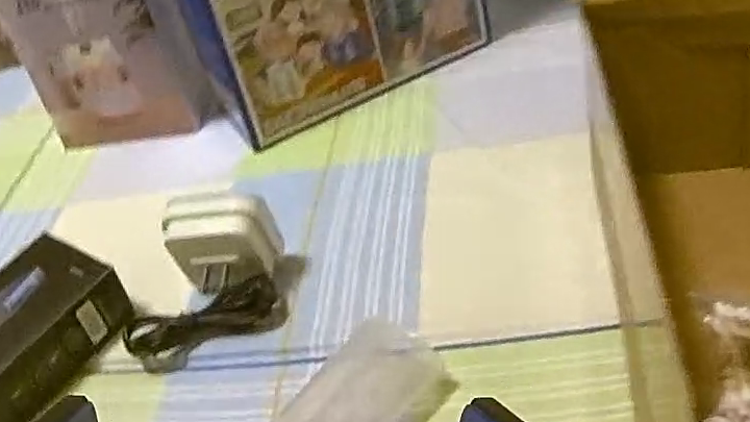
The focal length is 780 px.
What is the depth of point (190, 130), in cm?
64.9
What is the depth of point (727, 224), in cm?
40.5
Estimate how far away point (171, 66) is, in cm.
61.0
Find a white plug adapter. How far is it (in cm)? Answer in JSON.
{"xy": [225, 234], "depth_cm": 44.9}
